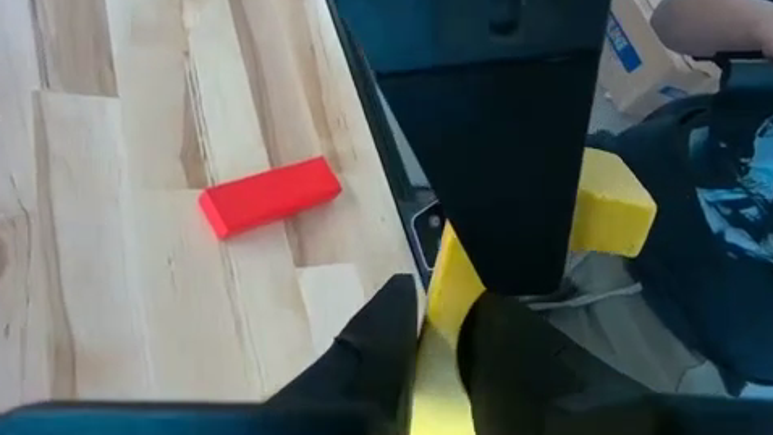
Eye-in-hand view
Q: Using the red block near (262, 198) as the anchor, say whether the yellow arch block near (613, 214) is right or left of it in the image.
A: Right
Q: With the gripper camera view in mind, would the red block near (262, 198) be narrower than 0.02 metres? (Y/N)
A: N
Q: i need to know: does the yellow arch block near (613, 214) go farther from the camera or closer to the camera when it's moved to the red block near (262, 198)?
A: Farther
